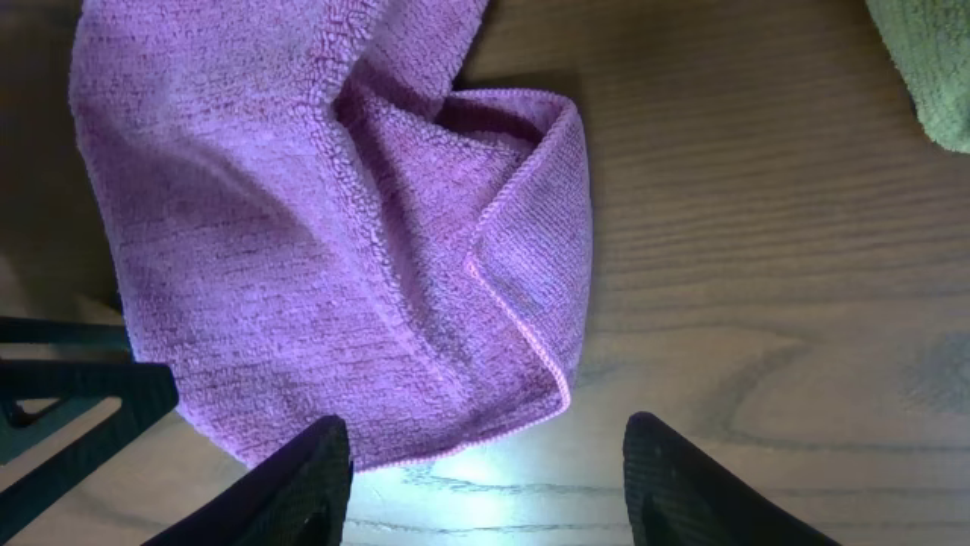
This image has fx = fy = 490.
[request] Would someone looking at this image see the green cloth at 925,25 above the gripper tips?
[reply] Yes.
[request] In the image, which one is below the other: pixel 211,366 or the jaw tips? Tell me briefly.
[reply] In the image, the jaw tips are below pixel 211,366.
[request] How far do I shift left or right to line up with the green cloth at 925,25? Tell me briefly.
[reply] From here, 15.7cm right.
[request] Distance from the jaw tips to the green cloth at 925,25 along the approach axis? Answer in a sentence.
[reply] That'd be 12.4cm.
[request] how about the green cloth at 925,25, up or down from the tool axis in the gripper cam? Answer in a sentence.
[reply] Move the hand up.
